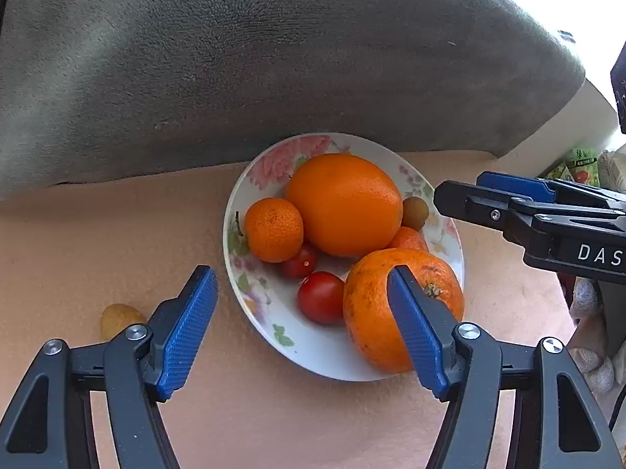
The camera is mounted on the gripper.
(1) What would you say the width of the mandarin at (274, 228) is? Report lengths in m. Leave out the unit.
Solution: 0.033
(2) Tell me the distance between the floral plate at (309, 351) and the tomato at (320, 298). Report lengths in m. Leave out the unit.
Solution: 0.032
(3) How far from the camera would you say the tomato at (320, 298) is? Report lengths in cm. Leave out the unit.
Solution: 17.0
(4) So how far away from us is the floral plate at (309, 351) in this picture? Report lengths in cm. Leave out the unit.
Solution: 15.3
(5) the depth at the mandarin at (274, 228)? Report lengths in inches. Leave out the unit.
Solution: 6.3
